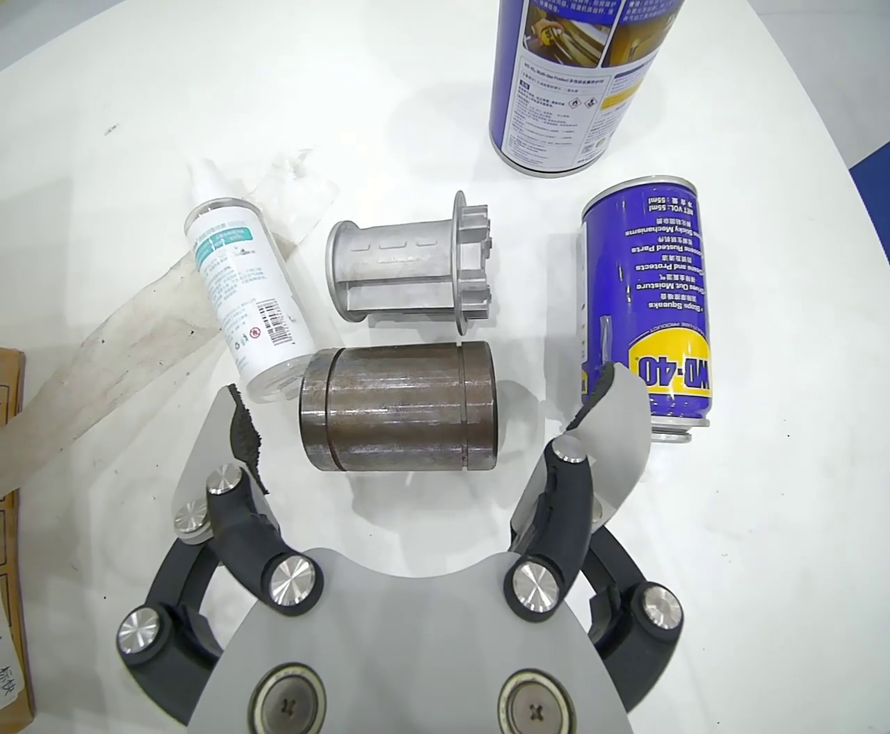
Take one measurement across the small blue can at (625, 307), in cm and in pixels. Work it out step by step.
True size ≈ 4.3 cm
Opposite edges: (581, 309), (706, 305)
Size in pixels = √((706 - 581)² + (309 - 305)²) = 125 px
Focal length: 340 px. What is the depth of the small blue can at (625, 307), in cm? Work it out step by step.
Distance = focal length × true size / size in pixels = 340 × 4.3 / 125 = 11.7 cm
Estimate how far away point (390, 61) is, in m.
0.195
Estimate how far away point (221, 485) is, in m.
0.078
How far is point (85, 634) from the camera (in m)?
0.171
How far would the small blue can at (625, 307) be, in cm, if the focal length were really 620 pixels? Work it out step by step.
Distance = focal length × true size / size in pixels = 620 × 4.3 / 125 = 21.3 cm
